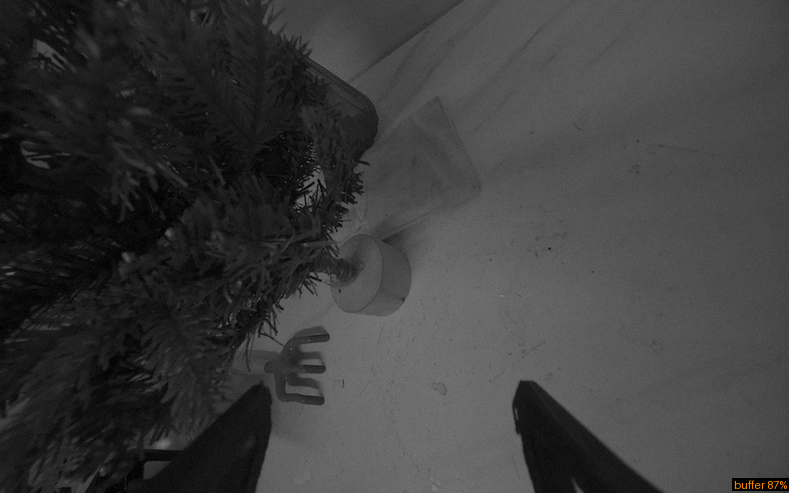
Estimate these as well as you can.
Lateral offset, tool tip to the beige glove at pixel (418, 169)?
From here, 0.031 metres right.
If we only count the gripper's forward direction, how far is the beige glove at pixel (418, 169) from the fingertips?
0.267 metres or so.
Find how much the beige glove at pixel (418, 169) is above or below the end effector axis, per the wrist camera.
Nudge it 0.012 metres up.
